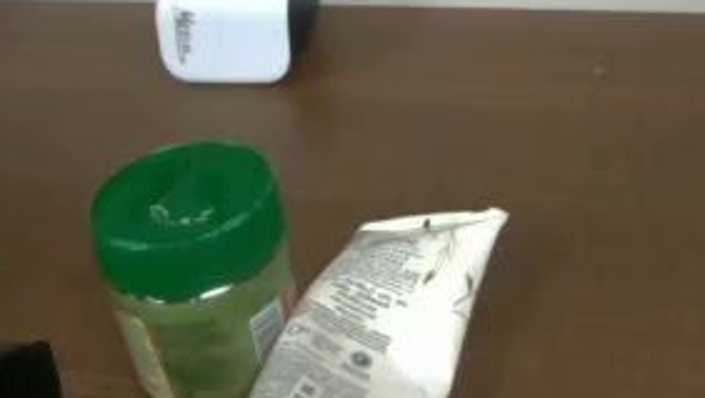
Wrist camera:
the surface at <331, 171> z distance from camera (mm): 456
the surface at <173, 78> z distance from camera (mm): 572
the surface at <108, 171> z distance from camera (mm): 482
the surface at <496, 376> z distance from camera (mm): 323
